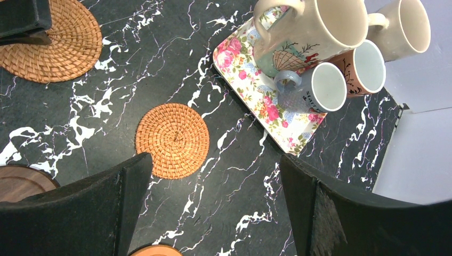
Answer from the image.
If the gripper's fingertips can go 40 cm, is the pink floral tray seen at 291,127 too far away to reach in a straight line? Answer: No
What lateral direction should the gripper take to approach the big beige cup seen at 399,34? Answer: right
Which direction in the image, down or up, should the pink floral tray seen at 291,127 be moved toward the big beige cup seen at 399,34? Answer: up
